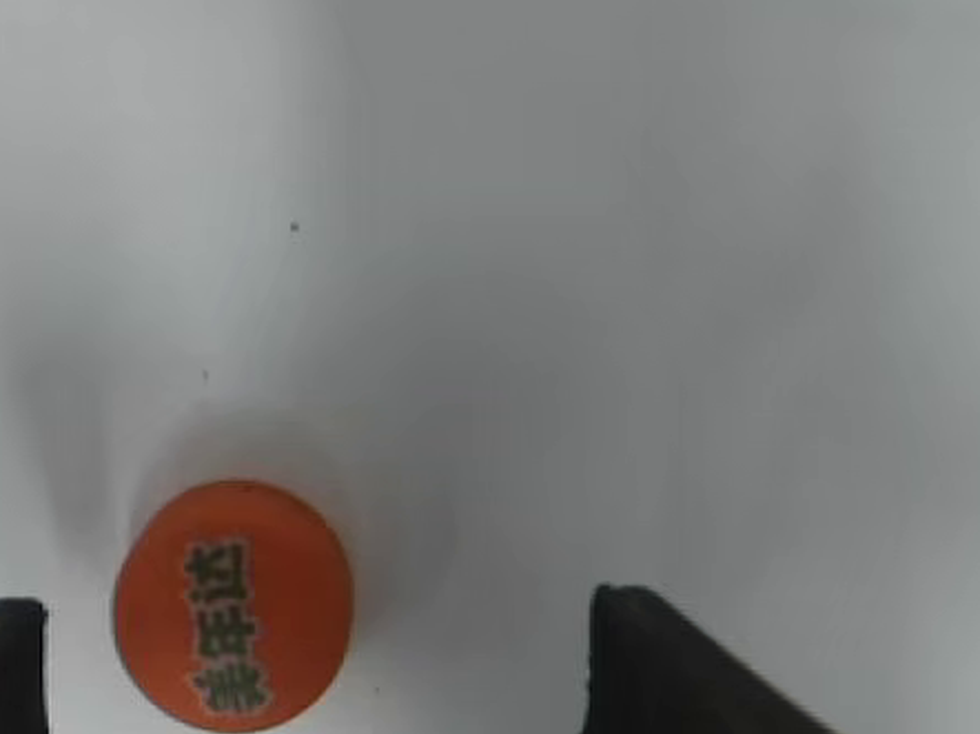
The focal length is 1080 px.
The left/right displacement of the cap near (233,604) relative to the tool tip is 0.010 m to the left.
